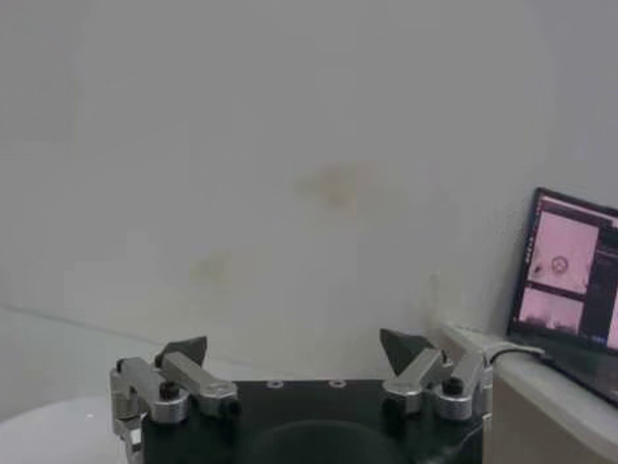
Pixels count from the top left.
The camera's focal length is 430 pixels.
the spot at (x=47, y=228) depth estimate (m):
0.631
the spot at (x=60, y=165) camera range (m):
0.637
the spot at (x=348, y=401) z-depth (m):
0.155
distance from camera to the spot at (x=194, y=120) (m):
0.648
